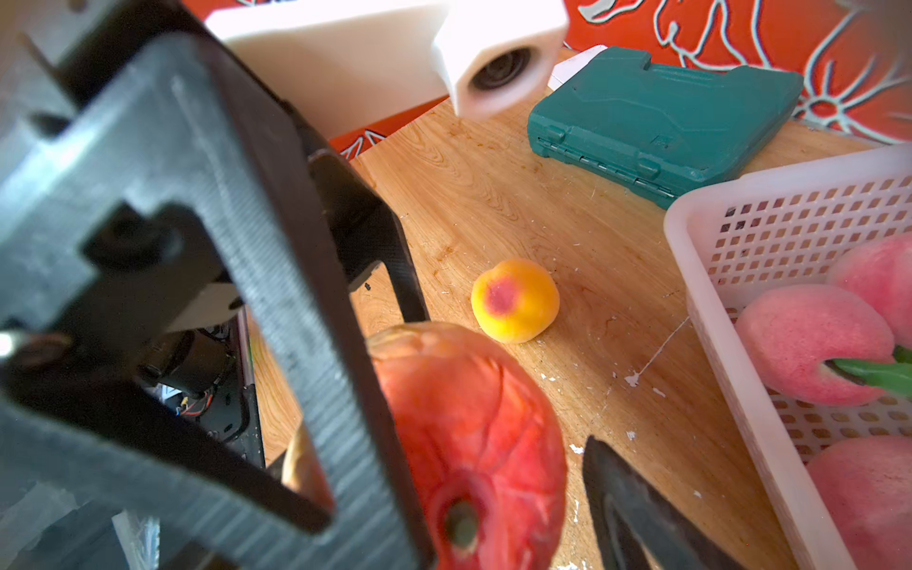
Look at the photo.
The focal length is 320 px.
To line the gripper up with the dark green case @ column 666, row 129, it should move 0.245 meters to the right and 0.068 meters up.
Along the gripper's pointing direction, the peach @ column 514, row 291 lies ahead of the fingertips by 0.183 meters.
The lateral and vertical move bringing the gripper in line with the pale pink basket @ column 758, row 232 is 0.246 meters to the right and 0.005 meters up.
To be level with the dark green case, the gripper must still advance 0.331 meters.
The lateral offset of the peach @ column 514, row 291 from the gripper fingertips is 0.057 meters to the right.
